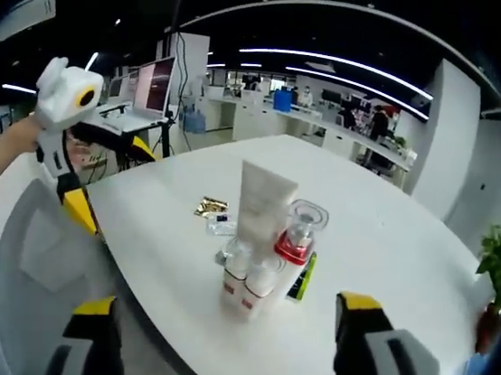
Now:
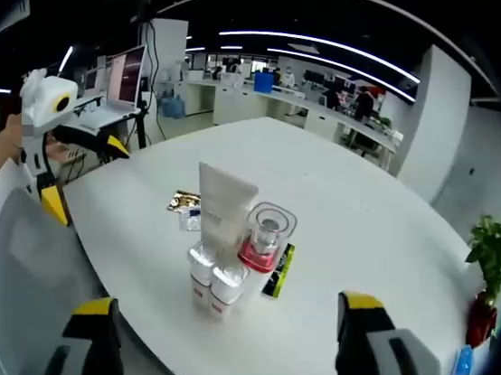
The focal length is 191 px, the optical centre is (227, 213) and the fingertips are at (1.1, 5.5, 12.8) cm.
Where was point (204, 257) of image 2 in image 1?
[243, 249]
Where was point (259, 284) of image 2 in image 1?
[287, 283]
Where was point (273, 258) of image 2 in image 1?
[307, 251]
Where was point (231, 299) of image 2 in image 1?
[265, 292]
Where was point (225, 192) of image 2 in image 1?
[265, 188]
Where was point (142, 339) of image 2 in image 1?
[165, 337]
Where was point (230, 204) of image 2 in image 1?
[269, 200]
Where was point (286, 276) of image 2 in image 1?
[309, 281]
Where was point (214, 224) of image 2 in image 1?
[252, 219]
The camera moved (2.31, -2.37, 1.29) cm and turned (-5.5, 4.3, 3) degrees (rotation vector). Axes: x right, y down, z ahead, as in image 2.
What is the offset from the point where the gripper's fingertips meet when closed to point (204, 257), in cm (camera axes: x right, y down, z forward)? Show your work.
In image 1: (243, 249)
Lens distortion: small
Corrected for the turn = (243, 249) rotated by (5.5, -4.3, -3) degrees = (230, 230)
Disparity in y = 230 − 257 = -27 px
Pixels from centre = 230 − 213 = 17 px
Depth = (focal length × move down − pixels from centre × move ahead) ÷ disparity = (191 × (-2.37) − 17 × 1.29) ÷ (-27) = (-452.67 − 21.93) ÷ (-27) = -474.6 ÷ (-27) = 17.6 cm
Right of the camera ≈ -2.2 cm
Down from the camera ≈ 4.2 cm
From the fingertips = (right, down, depth) − fingertips = (-2.2, 4.2, 17.6) − (1.1, 5.5, 12.8) = (-3.3, -1.3, 4.8) cm
If I closed now, would that point be between the fingertips? no
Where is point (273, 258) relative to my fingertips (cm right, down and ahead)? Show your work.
In image 1: (307, 251)
Lens distortion: small
Corrected for the turn = (307, 251) rotated by (5.5, -4.3, -3) degrees = (291, 228)
Disparity in y = 228 − 258 = -30 px
Pixels from centre = 228 − 213 = 15 px
Depth = (focal length × move down − pixels from centre × move ahead) ÷ disparity = (191 × (-2.37) − 15 × 1.29) ÷ (-30) = (-452.67 − 19.35) ÷ (-30) = -472.02 ÷ (-30) = 15.7 cm
Right of the camera ≈ 3.9 cm
Down from the camera ≈ 3.9 cm
From the fingertips = (right, down, depth) − fingertips = (3.9, 3.9, 15.7) − (1.1, 5.5, 12.8) = (2.8, -1.6, 2.9) cm
If I closed now, would that point be between the fingertips? no
